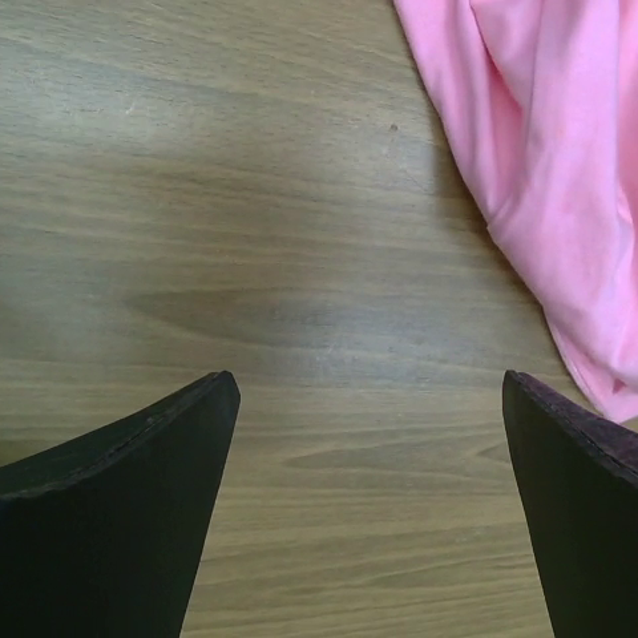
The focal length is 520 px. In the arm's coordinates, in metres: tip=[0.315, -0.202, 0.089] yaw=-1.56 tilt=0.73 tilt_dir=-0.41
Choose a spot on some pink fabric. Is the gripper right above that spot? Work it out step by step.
Pink fabric: at (629, 136)
Going straight down, the gripper lands at: (315, 326)
Gap right in the picture ~ 0.135 m
Gap up in the picture ~ 0.077 m
Picture right, in the arm's axes = (cos(yaw), sin(yaw)) = (cos(-1.56), sin(-1.56)) = (0.011, -1.000)
Picture up, in the arm's axes = (-sin(yaw), cos(yaw)) = (1.000, 0.011)
Move = gap right * picture right + gap up * picture up = 0.135 * (0.011, -1.000) + 0.077 * (1.000, 0.011) = (0.078, -0.134) m
Goal = tip + move = (0.315, -0.202) + (0.078, -0.134) = (0.393, -0.336) m
Distance to move = sqrt(0.078**2 + (-0.134)**2) = 0.155 m
Lined up (within 0.02 m)? 0.155 >= 0.02, so no
